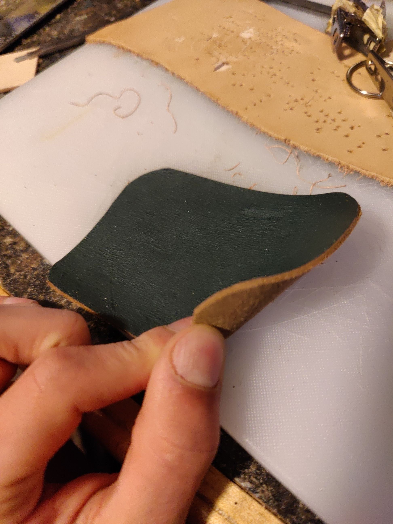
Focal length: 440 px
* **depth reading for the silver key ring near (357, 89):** 237 millimeters.
